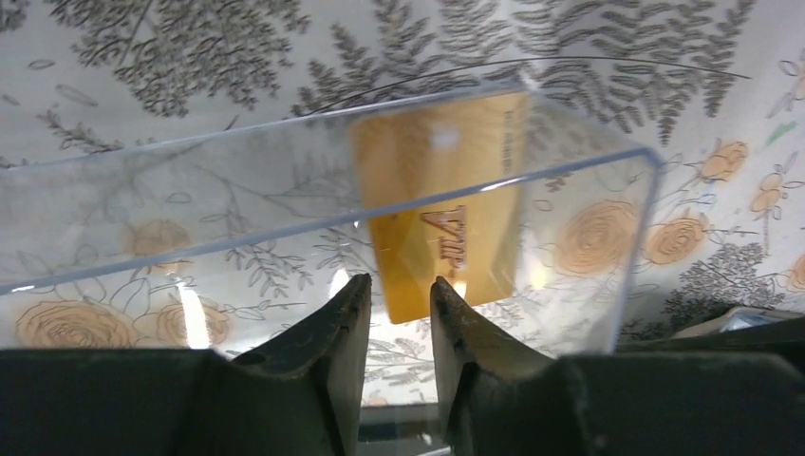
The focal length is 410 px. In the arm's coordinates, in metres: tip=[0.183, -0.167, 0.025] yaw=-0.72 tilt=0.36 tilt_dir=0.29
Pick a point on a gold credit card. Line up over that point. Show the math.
Gold credit card: at (445, 147)
Going straight down, the gripper lands at: (395, 271)
Gap right in the image ≈ 0.019 m
Gap up in the image ≈ 0.046 m
Image right, in the arm's axes = (cos(yaw), sin(yaw)) = (cos(-0.72), sin(-0.72)) = (0.752, -0.659)
Image up, in the arm's axes = (-sin(yaw), cos(yaw)) = (0.659, 0.752)
Move = gap right * image right + gap up * image up = 0.019 * (0.752, -0.659) + 0.046 * (0.659, 0.752) = (0.045, 0.022) m
Target = tip + move = (0.183, -0.167) + (0.045, 0.022) = (0.228, -0.145) m
Length of the move = sqrt(0.045^2 + 0.022^2) = 0.050 m
Lined up before the move (within 0.02 m)? 0.050 >= 0.02, so no
